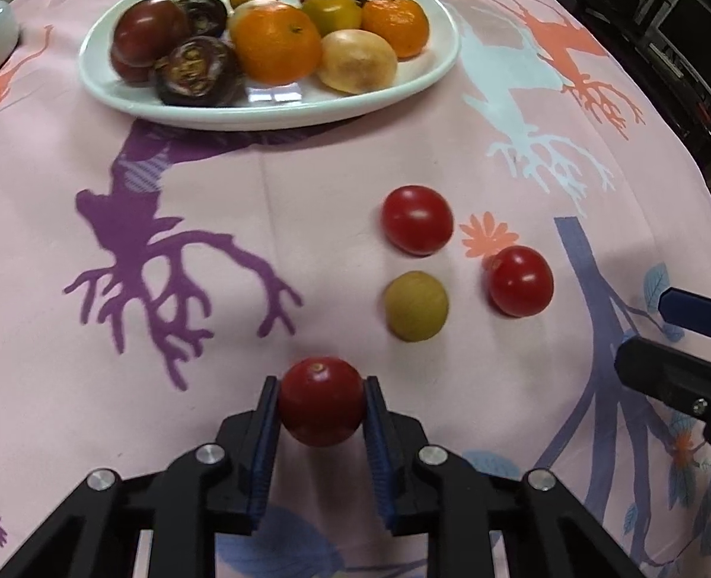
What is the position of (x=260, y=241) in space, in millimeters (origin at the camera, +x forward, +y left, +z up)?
(151, 41, 20)

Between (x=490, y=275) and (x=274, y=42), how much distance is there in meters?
0.14

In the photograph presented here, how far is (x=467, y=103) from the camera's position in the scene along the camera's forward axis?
20.9 centimetres

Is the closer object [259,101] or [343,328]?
[343,328]

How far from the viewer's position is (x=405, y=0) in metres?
0.18

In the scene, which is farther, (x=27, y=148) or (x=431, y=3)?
(x=431, y=3)

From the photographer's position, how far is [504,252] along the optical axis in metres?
0.15

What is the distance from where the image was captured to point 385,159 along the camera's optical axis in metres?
0.18

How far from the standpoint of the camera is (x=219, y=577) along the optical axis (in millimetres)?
102

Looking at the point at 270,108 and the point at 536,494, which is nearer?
the point at 536,494

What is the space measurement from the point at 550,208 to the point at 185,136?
208 millimetres

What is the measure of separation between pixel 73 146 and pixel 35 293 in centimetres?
9.2

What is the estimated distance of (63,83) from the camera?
170mm

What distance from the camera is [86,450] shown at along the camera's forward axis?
10.9 cm

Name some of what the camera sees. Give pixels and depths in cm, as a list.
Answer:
- small round red tomato (320,409): 10.2 cm
- white oval plate (415,89): 16.0 cm

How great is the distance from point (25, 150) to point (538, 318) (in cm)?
31.6

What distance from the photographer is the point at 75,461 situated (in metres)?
0.11

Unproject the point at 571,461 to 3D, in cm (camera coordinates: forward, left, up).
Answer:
(14.1, -10.8, -8.2)
